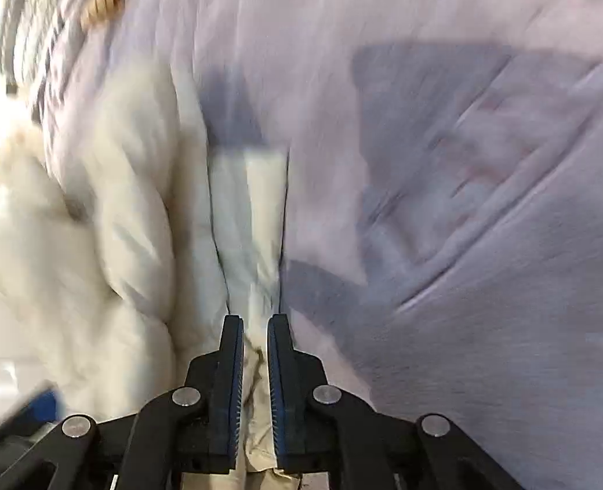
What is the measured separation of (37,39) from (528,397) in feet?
6.767

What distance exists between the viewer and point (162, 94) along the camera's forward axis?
0.511 ft

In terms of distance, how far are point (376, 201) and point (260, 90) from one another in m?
0.094

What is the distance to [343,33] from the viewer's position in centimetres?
13.1

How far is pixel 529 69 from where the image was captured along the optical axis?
0.259ft

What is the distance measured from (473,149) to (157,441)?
0.373 feet

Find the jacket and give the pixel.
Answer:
(250, 213)

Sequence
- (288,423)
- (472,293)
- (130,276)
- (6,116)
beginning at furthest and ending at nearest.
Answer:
1. (6,116)
2. (130,276)
3. (472,293)
4. (288,423)

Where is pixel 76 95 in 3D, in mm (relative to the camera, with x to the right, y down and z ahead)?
(-675, -460, 851)

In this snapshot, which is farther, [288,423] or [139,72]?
[139,72]

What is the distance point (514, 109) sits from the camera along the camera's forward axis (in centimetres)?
8.5

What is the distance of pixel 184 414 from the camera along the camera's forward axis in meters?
0.073

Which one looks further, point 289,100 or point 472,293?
point 289,100

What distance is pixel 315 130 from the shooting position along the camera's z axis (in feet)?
0.483

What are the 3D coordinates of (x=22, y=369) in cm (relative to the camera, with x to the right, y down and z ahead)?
(-156.6, 73.9, 147.4)

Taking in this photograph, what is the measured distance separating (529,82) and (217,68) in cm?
18.8

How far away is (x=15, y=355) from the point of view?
1.478 metres

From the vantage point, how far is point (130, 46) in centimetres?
38.4
